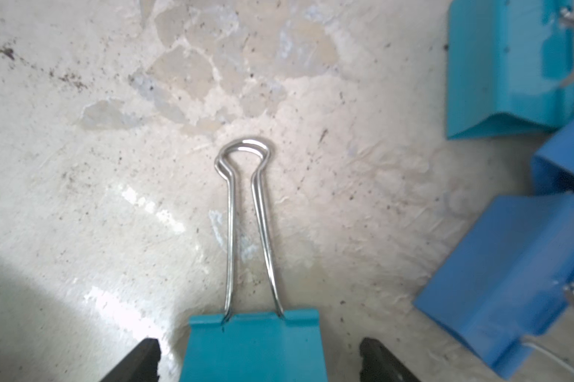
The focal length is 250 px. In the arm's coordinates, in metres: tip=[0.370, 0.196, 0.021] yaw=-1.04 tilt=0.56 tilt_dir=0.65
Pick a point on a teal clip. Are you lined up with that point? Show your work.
Teal clip: pixel (253, 370)
Where the gripper would land: (260, 356)
Gap right in the picture ≈ -0.002 m
Gap up in the picture ≈ 0.000 m
Picture right, in the arm's axes = (cos(yaw), sin(yaw)) = (cos(-1.04), sin(-1.04)) = (0.506, -0.862)
Picture up, in the arm's axes = (-sin(yaw), cos(yaw)) = (0.862, 0.506)
Move = gap right * picture right + gap up * picture up = -0.002 * (0.506, -0.862) + 0.000 * (0.862, 0.506) = (-0.001, 0.002) m
Target = tip + move = (0.370, 0.196) + (-0.001, 0.002) = (0.369, 0.198) m
Length of the move = sqrt((-0.001)^2 + 0.002^2) = 0.002 m
Lined up (within 0.02 m)? 0.002 < 0.02, so yes
